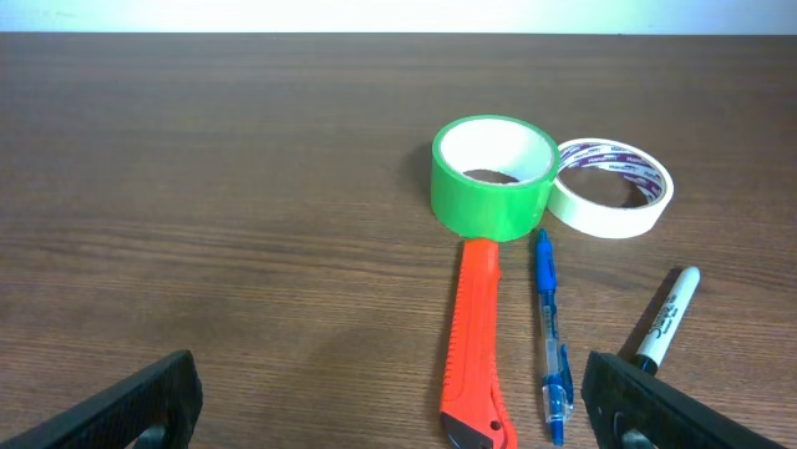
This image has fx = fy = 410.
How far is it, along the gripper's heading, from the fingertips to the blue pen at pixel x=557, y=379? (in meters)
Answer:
Roughly 0.091 meters.
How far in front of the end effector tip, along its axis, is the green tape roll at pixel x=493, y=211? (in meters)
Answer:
0.179 meters or so.
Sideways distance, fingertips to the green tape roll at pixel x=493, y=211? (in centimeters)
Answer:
It's 6.5 centimeters to the right.
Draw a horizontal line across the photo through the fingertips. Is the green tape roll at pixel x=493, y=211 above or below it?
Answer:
In the photo, the green tape roll at pixel x=493, y=211 is above the fingertips.
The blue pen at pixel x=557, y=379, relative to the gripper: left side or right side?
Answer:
I'm going with right.
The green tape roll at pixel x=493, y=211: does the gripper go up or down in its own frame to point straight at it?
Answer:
Move down.
